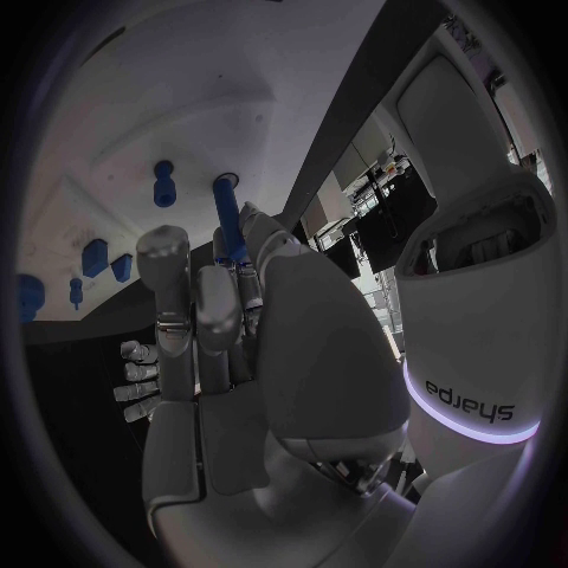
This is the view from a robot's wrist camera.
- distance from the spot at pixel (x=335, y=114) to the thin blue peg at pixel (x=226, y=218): 12 cm
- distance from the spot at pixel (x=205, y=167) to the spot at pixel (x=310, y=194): 18 cm
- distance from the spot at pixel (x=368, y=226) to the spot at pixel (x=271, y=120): 116 cm
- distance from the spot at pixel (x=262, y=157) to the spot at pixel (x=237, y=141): 3 cm
